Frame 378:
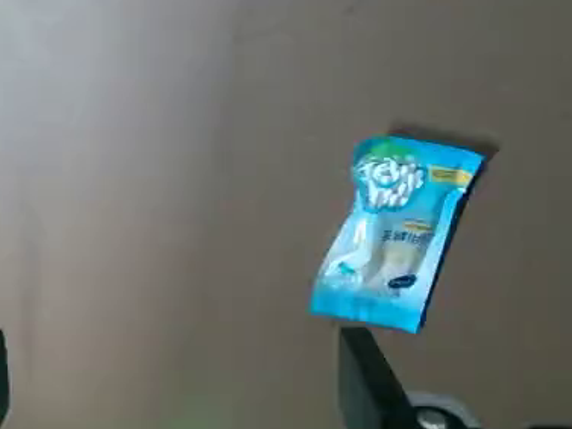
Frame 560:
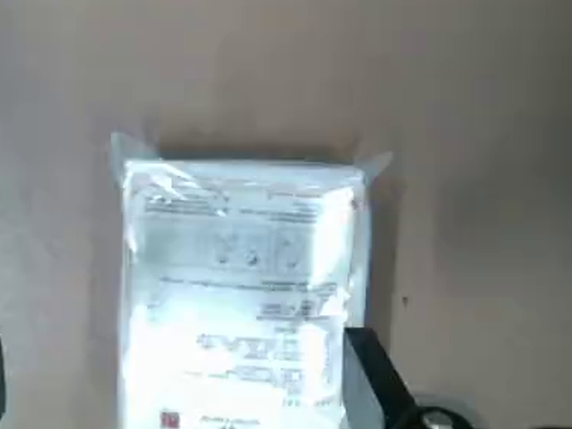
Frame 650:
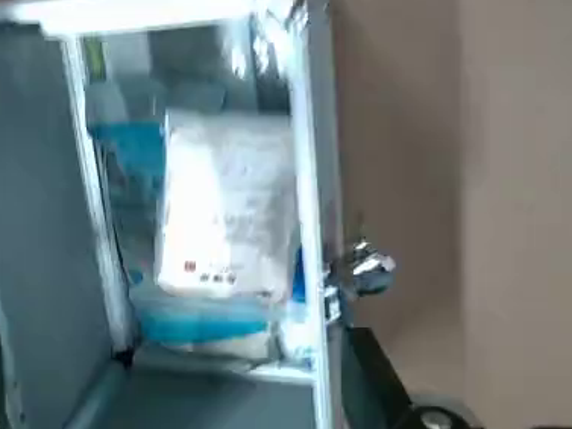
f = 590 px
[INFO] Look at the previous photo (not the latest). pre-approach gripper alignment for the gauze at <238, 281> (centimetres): 1.7 right; 0.6 up
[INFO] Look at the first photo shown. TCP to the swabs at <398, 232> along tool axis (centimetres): 29.7
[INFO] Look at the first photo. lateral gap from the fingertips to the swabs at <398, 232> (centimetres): 15.4 right
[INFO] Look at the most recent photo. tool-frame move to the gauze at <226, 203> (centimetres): 1.6 right; 0.2 up; 13.7 forward
